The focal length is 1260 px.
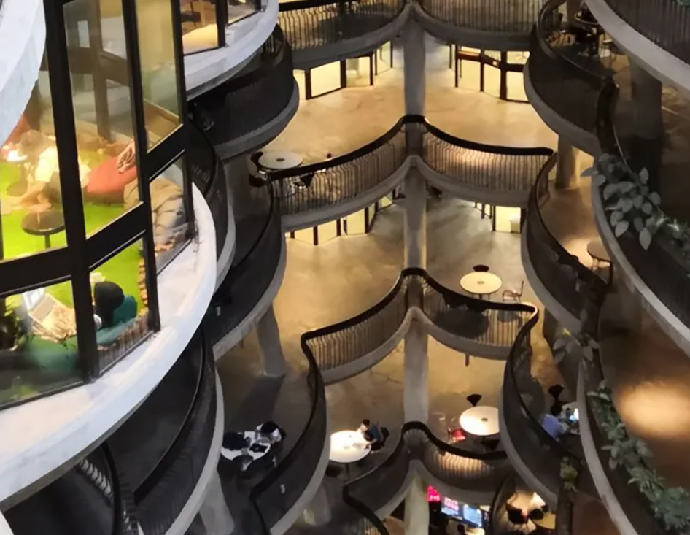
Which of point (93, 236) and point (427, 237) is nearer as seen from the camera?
point (93, 236)

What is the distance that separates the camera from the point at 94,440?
449 inches

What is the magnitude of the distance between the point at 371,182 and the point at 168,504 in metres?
12.6

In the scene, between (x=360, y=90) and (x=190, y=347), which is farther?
(x=360, y=90)

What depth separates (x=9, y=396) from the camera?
11249 mm

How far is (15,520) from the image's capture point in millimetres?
15090

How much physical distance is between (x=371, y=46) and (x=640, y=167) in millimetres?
10511

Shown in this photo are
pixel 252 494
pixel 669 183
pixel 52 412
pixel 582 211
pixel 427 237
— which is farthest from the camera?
pixel 427 237

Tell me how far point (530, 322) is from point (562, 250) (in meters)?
4.45

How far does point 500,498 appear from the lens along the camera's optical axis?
24581mm

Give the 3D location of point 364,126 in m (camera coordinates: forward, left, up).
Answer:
(31.03, -0.48, 3.47)

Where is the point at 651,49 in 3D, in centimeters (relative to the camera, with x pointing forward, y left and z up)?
(1383, -342, 242)

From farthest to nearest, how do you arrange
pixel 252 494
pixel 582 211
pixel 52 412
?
pixel 582 211 → pixel 252 494 → pixel 52 412

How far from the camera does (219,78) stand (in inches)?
684

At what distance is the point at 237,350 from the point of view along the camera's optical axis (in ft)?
90.9

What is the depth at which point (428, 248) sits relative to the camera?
1283 inches

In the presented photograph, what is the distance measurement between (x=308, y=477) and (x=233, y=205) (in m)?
6.02

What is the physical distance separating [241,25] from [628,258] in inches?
263

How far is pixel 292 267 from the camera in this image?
31.5m

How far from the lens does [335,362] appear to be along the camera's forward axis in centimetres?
2747

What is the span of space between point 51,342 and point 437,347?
880 inches

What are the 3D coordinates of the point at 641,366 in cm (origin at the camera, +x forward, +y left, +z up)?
(1866, -443, -148)

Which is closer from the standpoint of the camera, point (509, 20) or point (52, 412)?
point (52, 412)
